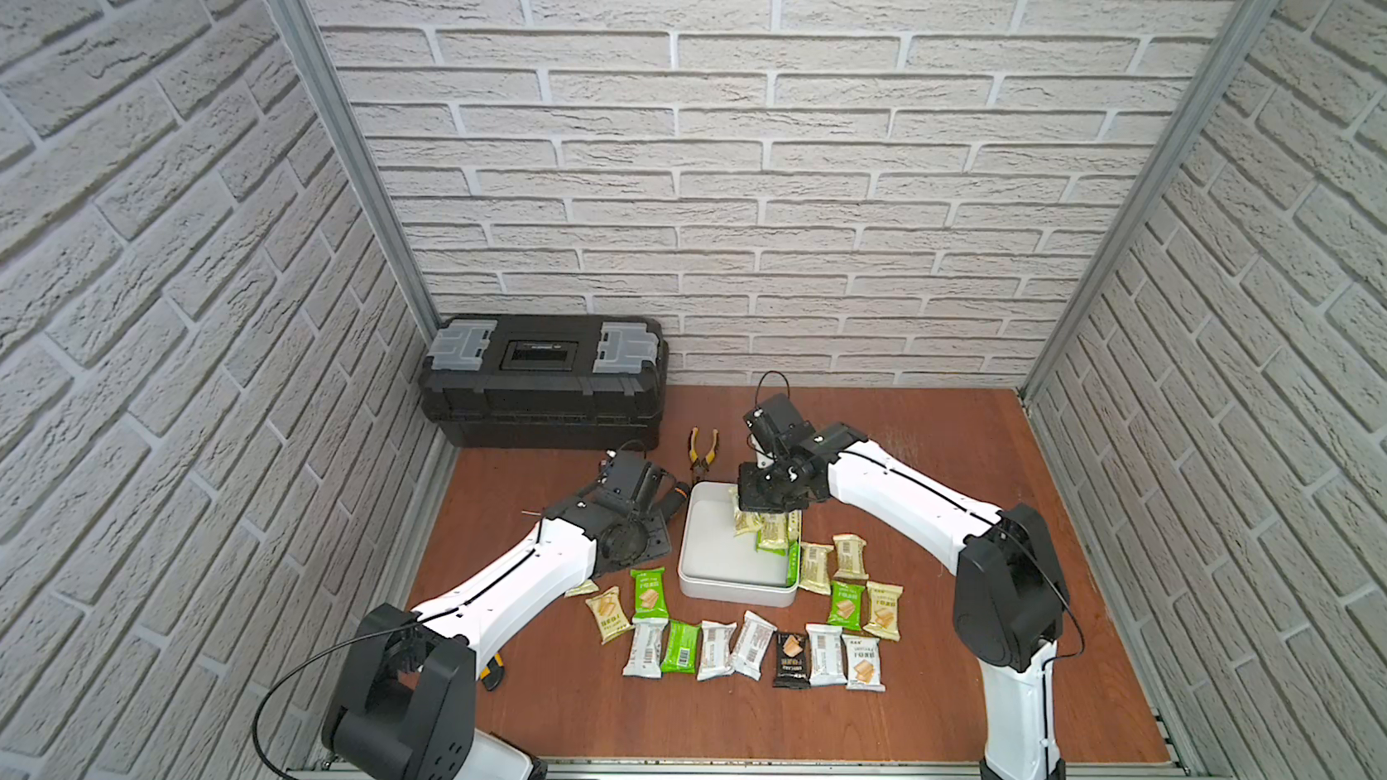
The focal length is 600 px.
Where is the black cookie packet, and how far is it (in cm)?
(792, 651), 87.5 cm
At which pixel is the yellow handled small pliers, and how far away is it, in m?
(698, 471), 1.092 m
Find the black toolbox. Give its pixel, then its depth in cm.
(571, 382), 100.7 cm
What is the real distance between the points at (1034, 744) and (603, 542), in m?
0.49
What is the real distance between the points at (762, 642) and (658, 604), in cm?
16.9
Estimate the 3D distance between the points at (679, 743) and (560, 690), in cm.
18.6
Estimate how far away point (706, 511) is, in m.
1.05
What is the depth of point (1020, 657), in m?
0.54
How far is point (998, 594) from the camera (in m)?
0.52
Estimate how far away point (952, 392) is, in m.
1.25
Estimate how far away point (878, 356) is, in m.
1.22
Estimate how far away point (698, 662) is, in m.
0.87
